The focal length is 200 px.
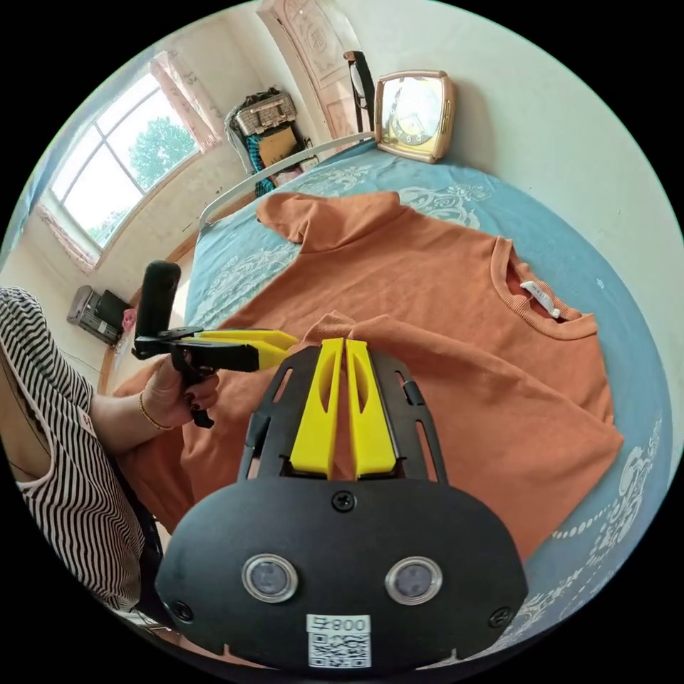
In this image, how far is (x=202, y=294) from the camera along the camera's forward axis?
517mm

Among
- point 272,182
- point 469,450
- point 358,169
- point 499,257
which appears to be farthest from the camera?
point 272,182

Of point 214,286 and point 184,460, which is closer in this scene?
point 184,460

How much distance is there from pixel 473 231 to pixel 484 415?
0.35 m

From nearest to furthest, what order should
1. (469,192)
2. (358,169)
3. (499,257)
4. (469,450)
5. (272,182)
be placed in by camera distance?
(469,450), (499,257), (469,192), (358,169), (272,182)

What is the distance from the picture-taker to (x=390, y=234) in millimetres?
382

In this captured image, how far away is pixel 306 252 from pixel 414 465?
1.386ft

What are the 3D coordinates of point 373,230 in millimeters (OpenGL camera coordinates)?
(58, 252, -379)

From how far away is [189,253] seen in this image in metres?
2.57

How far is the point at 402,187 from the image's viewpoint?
0.49 metres

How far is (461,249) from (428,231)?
0.08 m

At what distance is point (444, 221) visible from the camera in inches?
13.79

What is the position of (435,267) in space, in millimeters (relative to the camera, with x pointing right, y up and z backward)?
(169, 154, -337)

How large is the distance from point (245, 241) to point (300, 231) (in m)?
0.30

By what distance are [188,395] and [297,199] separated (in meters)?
0.59

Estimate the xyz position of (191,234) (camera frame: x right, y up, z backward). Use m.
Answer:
(-2.555, 1.886, -2.387)

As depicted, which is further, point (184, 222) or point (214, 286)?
point (184, 222)

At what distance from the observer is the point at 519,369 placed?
212mm

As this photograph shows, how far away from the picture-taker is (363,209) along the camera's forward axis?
0.39 m

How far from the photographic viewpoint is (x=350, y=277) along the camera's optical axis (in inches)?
14.91

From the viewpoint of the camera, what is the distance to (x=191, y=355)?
170 mm

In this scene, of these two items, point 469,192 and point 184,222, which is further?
point 184,222

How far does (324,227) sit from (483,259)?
0.34 meters
